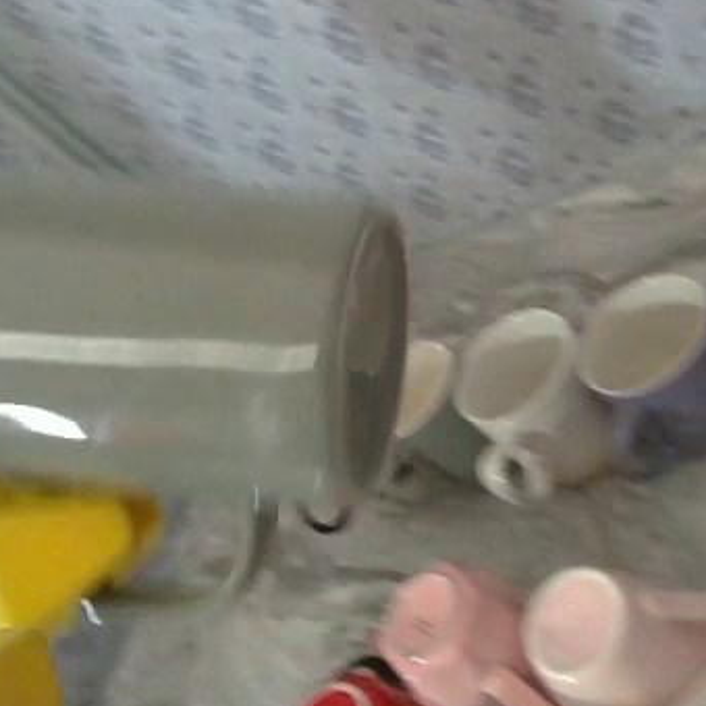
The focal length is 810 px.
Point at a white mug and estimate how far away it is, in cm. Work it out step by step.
Pixel: (563, 428)
Endpoints: (497, 321), (557, 485)
Size in pixels = √((557 - 497)² + (485 - 321)²) = 175 px
True size ≈ 11.8 cm
Distance = focal length × true size / size in pixels = 810 × 11.8 / 175 = 54.6 cm
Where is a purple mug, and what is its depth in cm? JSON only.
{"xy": [680, 381], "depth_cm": 44.8}
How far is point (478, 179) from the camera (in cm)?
83.7
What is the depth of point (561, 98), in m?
0.733
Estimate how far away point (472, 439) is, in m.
0.566
